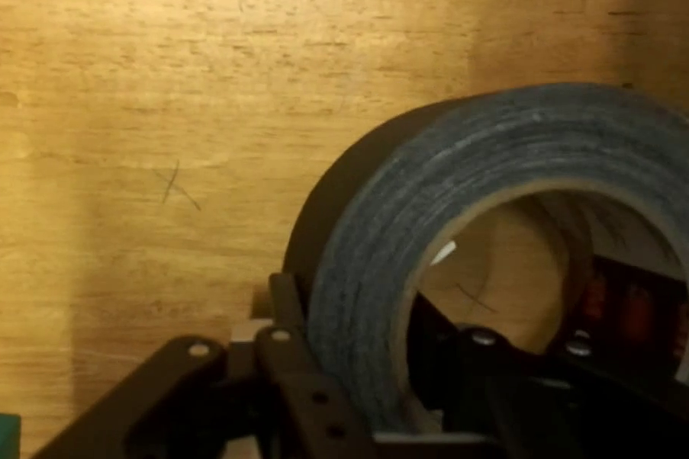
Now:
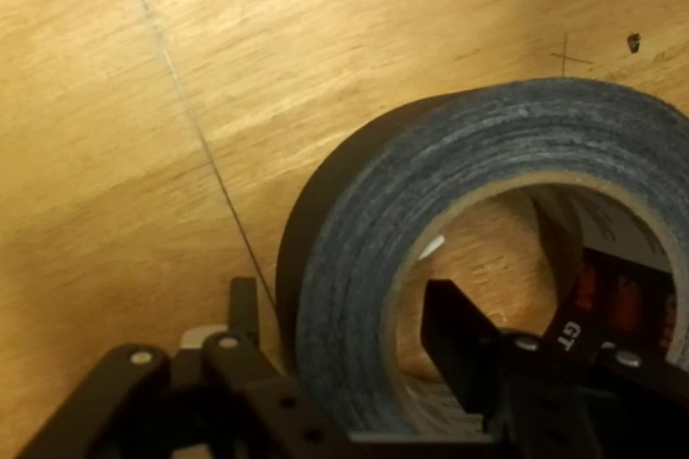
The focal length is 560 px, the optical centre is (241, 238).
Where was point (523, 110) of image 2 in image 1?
moved
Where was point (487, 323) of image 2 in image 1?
on the gripper
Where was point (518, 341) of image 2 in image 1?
on the gripper
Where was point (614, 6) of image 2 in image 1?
out of view
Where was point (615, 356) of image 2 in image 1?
on the gripper
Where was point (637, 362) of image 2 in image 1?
on the gripper
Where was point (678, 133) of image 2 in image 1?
moved
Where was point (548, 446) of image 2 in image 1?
on the gripper
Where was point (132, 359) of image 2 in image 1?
on the gripper
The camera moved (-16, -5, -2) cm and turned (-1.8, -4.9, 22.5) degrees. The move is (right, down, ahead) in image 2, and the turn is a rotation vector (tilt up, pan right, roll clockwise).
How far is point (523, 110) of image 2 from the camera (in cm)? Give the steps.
Same point in image 1: it moved, so can't triangulate
Estimated depth ≈ 12.9 cm
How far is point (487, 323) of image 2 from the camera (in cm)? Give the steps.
Same point in image 1: it moves with the camera, so can't triangulate
Estimated depth ≈ 13.8 cm
